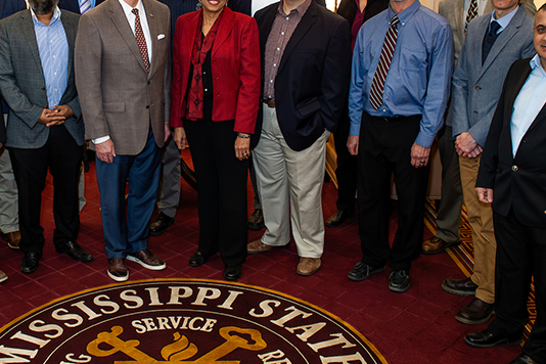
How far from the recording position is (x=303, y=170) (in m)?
4.64

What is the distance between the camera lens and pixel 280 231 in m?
5.02

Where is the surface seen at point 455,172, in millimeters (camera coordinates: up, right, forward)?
(74, 1297, 5131)

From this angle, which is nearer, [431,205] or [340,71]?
[340,71]

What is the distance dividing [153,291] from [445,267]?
6.80ft

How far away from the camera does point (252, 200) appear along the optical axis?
6.13 meters

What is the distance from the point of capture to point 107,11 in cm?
415

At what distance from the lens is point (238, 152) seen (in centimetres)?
441

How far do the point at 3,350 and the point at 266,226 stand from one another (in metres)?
2.10

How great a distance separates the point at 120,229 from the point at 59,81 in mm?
1084

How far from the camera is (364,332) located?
13.4ft

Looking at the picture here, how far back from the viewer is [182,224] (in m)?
5.55

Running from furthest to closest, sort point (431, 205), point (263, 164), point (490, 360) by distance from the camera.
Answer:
point (431, 205), point (263, 164), point (490, 360)

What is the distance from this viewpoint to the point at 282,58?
434 cm

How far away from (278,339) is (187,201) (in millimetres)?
2420

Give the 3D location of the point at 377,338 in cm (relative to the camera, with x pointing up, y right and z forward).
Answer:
(-90, 59, 403)

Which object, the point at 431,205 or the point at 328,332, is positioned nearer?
the point at 328,332

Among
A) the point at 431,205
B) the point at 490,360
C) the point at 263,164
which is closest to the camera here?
the point at 490,360

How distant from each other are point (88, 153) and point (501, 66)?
4.25m

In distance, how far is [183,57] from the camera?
436 centimetres

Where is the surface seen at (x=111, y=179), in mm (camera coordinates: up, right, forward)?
(16, -1081, 4464)

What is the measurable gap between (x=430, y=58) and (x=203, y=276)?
2.03m
